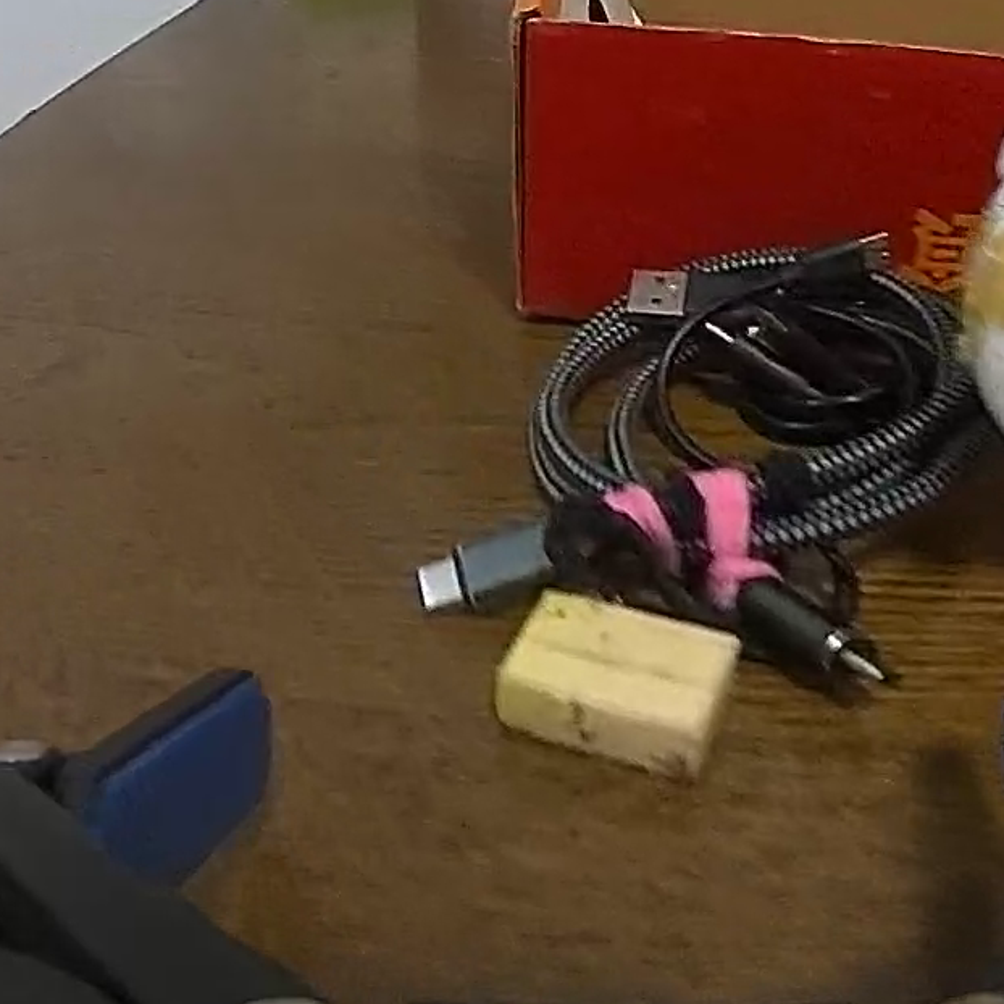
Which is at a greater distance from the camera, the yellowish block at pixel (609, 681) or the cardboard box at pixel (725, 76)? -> The cardboard box
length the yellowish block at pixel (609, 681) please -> Approx. 3.2 centimetres
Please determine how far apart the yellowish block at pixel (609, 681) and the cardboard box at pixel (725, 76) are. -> Approx. 12.4 centimetres
